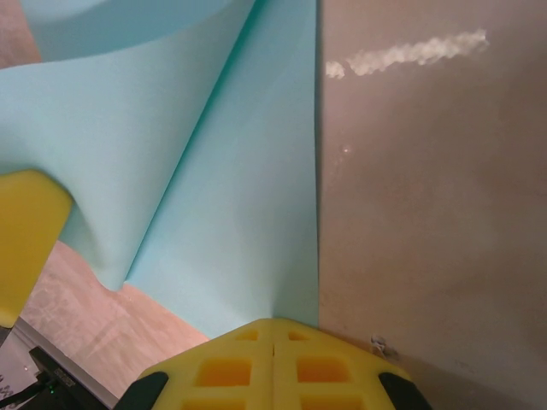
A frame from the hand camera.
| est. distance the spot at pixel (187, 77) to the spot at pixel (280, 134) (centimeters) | 2.2 |
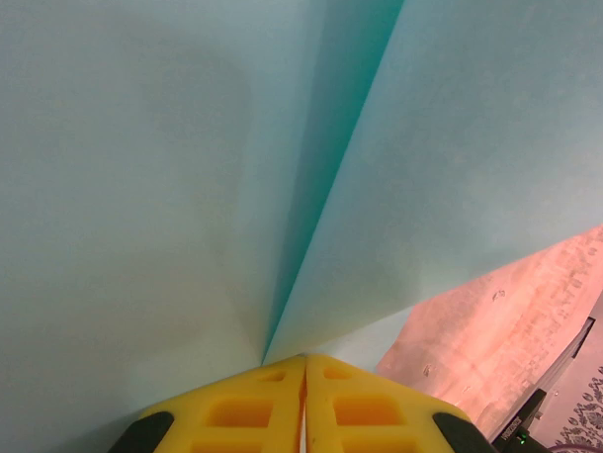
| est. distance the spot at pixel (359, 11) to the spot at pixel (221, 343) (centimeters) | 5.9 |
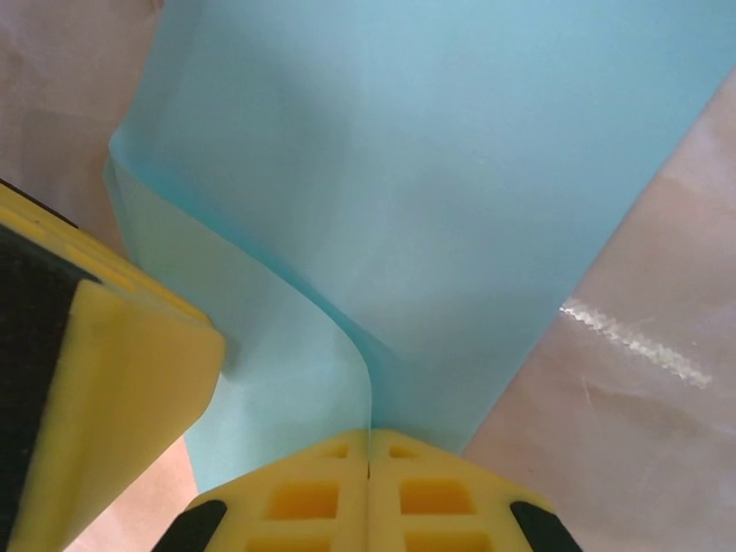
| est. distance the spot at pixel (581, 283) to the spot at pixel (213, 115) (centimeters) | 7.9 |
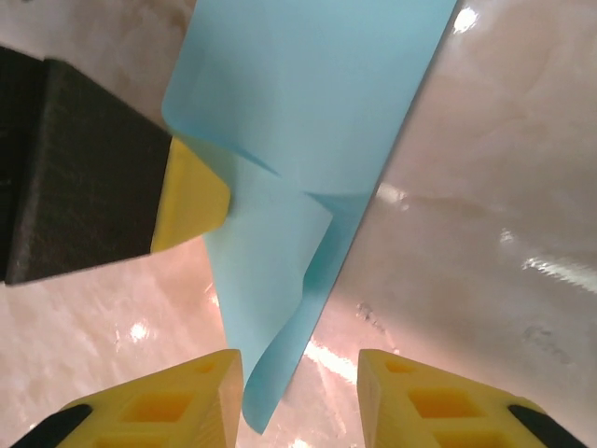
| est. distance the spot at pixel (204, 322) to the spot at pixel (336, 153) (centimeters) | 9.0 |
